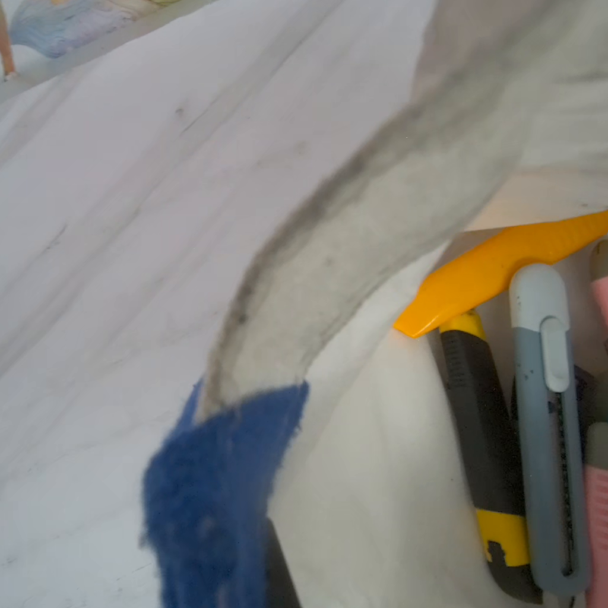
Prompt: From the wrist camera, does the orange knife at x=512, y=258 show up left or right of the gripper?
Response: Right.

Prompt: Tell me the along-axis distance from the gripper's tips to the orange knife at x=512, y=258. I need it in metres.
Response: 0.127 metres.

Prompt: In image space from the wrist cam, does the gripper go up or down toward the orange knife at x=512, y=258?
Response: Up.

